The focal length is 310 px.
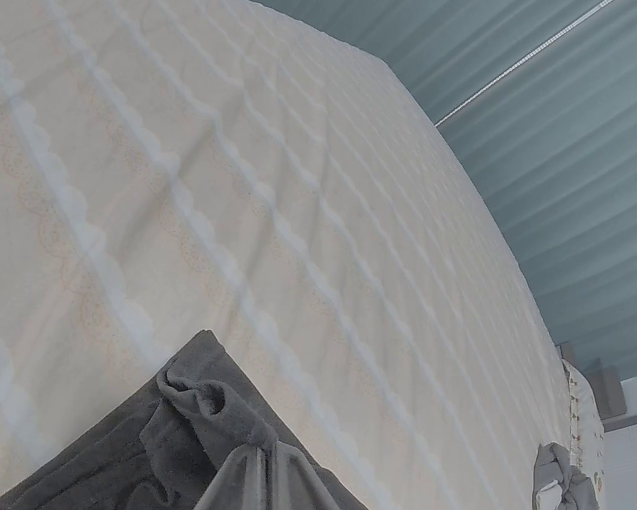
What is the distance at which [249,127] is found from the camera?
30.7 cm

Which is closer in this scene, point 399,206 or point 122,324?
point 122,324

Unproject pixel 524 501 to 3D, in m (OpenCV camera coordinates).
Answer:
(0.396, 0.423, 0.421)

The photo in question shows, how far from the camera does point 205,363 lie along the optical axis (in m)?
0.161

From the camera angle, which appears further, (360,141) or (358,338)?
(360,141)

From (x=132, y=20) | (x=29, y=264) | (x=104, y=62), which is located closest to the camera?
(x=29, y=264)

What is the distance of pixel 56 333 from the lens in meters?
0.116

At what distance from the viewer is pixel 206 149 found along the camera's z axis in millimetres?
249

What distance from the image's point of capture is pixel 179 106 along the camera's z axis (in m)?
0.250

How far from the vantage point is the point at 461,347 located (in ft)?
1.401

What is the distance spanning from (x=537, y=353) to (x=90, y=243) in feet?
3.597

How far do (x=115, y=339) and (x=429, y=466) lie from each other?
0.309m

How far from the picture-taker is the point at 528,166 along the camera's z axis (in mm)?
1298

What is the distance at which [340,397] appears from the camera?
9.16 inches

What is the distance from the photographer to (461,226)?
2.331 feet

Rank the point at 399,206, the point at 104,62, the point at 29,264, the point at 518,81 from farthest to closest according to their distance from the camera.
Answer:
1. the point at 518,81
2. the point at 399,206
3. the point at 104,62
4. the point at 29,264

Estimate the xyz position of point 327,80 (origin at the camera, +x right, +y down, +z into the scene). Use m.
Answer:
(0.024, -0.323, 0.554)

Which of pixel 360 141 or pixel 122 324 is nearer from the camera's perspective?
pixel 122 324

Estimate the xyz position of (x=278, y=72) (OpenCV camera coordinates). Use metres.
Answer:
(-0.050, -0.269, 0.429)

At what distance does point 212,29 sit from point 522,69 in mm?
1380

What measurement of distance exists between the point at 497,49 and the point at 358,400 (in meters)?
1.566

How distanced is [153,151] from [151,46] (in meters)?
0.157

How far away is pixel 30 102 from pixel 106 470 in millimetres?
235
